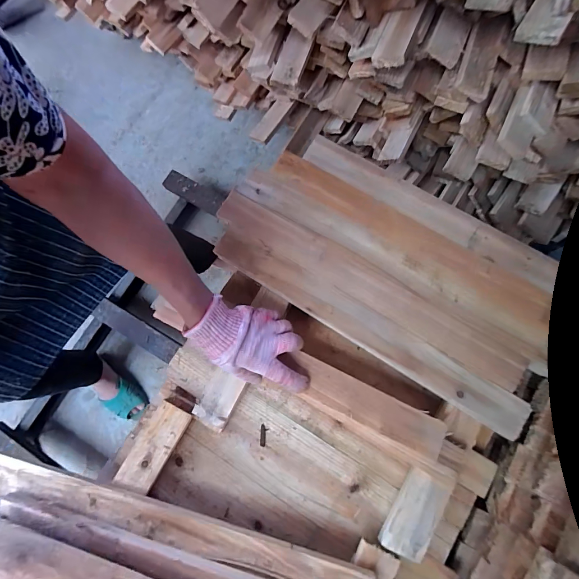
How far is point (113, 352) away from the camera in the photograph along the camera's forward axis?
103.0 centimetres

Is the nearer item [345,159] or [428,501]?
[428,501]

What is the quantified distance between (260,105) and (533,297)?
2.621 feet

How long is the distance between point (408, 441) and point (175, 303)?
0.35 m

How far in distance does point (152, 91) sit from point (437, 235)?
1.23 m

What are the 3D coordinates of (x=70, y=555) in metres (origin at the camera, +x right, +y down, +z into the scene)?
(-0.279, 0.338, 0.414)

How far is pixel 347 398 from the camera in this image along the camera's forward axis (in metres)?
0.45

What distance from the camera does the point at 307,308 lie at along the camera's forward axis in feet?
1.60

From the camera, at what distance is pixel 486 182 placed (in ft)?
2.37

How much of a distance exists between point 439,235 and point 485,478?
1.190 feet

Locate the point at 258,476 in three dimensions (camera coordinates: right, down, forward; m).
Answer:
(-0.047, 0.284, 0.495)

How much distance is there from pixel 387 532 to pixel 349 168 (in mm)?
537

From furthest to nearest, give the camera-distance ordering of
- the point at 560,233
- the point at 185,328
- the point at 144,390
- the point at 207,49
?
the point at 144,390 > the point at 207,49 > the point at 560,233 > the point at 185,328

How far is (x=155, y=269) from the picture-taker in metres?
0.36

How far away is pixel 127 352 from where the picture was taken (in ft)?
3.41

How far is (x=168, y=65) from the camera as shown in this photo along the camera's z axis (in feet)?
3.95

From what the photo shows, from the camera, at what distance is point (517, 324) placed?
18.22 inches

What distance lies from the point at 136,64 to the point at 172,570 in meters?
1.53

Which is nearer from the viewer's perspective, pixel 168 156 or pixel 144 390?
pixel 144 390

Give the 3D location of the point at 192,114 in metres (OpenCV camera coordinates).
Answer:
(-0.353, -0.637, 1.186)

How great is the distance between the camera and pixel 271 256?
1.645ft

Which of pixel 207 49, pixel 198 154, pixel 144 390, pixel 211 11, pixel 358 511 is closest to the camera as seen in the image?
pixel 358 511

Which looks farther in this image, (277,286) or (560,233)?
(560,233)
